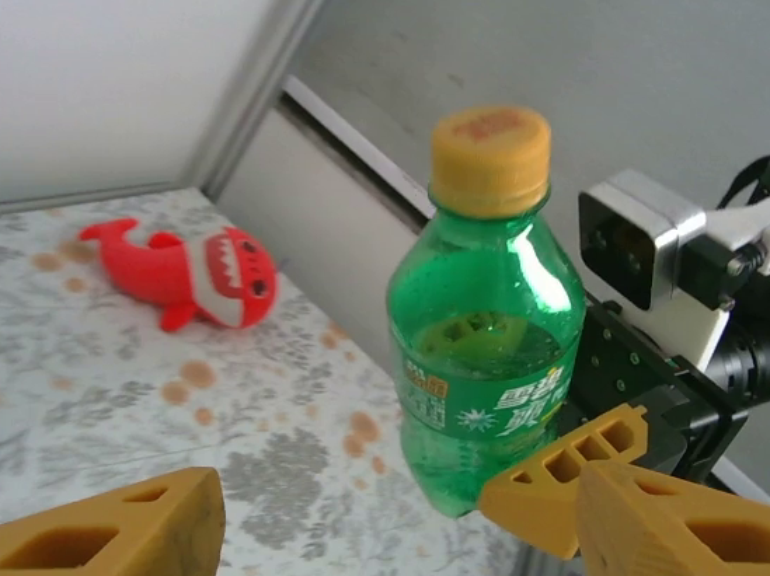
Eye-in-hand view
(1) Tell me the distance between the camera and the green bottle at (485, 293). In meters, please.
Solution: 0.153 meters
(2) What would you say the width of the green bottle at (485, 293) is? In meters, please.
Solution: 0.059 meters
